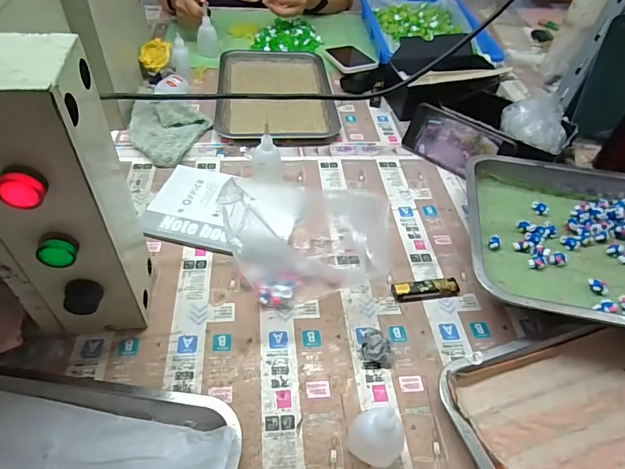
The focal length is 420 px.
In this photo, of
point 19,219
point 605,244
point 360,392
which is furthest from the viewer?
point 605,244

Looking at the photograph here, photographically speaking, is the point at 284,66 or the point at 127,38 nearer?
the point at 127,38

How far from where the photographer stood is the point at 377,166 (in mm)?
653

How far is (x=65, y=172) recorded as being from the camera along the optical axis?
0.920 ft

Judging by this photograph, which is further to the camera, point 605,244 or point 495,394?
point 605,244

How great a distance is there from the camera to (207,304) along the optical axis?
466mm

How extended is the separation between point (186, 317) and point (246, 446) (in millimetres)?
149

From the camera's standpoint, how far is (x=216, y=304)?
0.467 metres

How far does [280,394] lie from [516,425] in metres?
0.226

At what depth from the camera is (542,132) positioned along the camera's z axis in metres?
0.590

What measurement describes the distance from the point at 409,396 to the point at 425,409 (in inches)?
0.71

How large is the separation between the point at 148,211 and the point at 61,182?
0.259m

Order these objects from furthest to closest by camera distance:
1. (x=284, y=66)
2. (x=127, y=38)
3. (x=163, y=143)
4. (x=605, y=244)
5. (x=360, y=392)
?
(x=284, y=66)
(x=127, y=38)
(x=163, y=143)
(x=605, y=244)
(x=360, y=392)

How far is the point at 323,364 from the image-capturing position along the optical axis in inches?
17.01

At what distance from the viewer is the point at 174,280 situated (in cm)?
48.3

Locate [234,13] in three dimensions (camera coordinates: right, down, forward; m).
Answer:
(-0.189, -0.537, 0.984)

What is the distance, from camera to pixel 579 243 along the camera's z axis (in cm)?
53.8

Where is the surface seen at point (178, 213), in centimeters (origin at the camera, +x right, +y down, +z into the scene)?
(-17.8, -2.9, 54.5)

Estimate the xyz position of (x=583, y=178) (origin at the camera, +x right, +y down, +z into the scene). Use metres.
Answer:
(0.392, -0.081, 0.610)

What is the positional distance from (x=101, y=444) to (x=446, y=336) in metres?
0.353

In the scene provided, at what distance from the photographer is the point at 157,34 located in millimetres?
914

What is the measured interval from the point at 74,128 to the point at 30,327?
0.811 feet

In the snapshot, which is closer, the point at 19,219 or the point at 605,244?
the point at 19,219
